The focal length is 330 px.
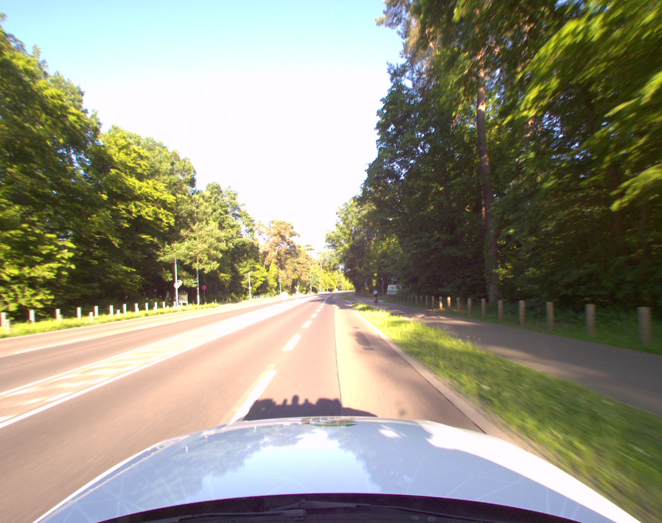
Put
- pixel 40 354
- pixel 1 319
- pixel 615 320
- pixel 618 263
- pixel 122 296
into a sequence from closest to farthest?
pixel 40 354, pixel 615 320, pixel 618 263, pixel 1 319, pixel 122 296

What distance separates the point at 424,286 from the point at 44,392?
32.3 metres

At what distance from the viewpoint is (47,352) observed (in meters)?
8.65

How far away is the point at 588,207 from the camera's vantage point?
13.7 metres

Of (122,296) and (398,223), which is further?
(122,296)

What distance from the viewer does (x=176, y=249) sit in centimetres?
3376

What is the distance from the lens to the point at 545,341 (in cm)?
869

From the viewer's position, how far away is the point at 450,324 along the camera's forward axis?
44.6 feet

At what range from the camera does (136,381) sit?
18.4ft

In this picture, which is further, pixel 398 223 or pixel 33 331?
pixel 398 223

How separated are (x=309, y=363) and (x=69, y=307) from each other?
25.6 m

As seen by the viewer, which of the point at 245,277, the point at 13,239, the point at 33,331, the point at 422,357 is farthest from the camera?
the point at 245,277

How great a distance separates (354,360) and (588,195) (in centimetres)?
1221

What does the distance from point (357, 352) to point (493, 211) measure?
27.3 ft

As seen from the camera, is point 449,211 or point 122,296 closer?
point 449,211

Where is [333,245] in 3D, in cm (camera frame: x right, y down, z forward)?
(51, -361, 7926)

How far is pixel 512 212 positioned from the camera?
47.5 ft

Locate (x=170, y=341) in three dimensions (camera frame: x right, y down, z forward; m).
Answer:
(-5.14, 2.51, 10.39)

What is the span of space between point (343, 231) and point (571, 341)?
65.7 meters

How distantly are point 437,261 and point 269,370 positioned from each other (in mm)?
23368

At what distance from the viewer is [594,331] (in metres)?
9.17

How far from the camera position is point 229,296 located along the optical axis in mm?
58251

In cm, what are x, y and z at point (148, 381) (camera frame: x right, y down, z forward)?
(-317, 205, 558)
